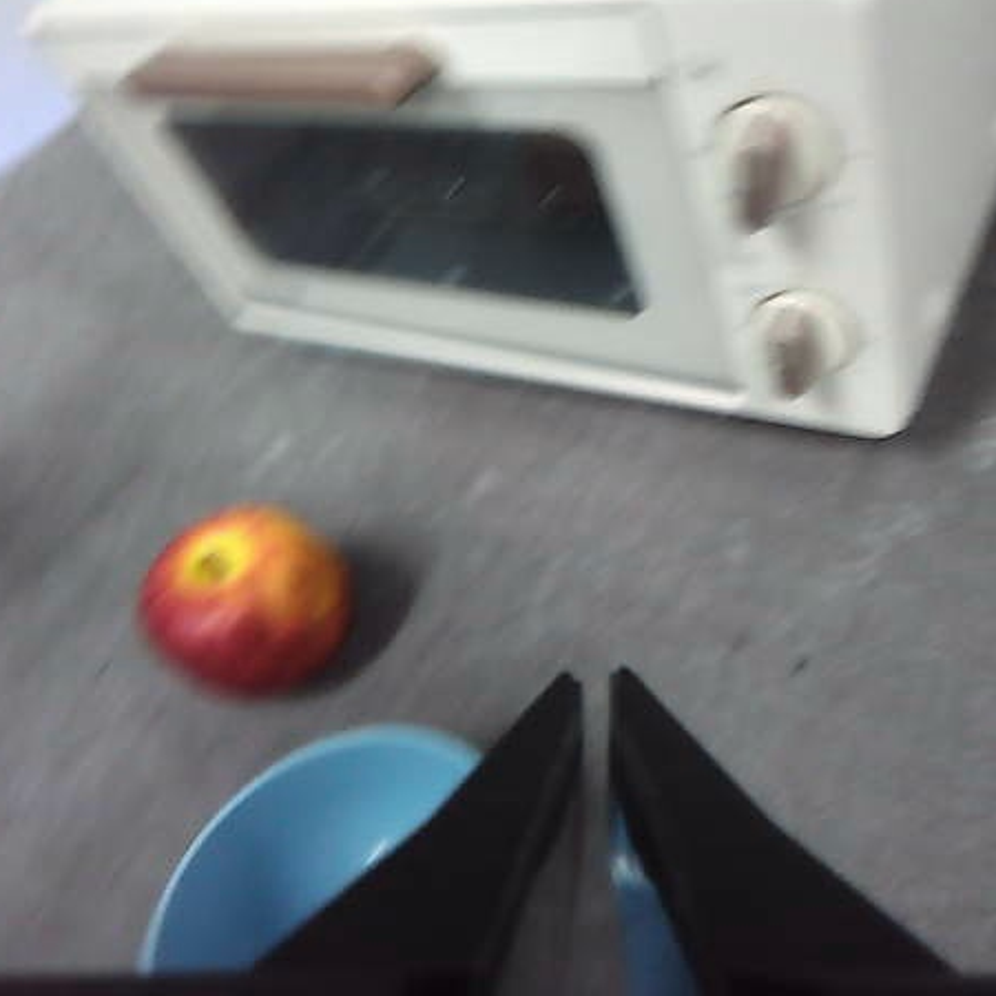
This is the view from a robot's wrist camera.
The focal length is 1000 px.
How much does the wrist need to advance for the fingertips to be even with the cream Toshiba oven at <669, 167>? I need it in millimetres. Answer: Roughly 233mm.
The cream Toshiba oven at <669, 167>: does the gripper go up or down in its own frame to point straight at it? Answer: Up.
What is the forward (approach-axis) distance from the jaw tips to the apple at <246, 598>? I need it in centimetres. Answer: Roughly 21.9cm.
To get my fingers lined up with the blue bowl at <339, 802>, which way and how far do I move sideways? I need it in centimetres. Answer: 8.3cm to the left.
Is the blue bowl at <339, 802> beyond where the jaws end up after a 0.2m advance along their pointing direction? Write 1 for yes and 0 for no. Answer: 0
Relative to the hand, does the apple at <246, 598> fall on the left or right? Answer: Left.
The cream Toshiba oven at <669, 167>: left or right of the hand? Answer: Right.
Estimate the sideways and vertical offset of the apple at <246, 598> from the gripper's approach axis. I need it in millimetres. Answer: 126mm to the left / 107mm down.
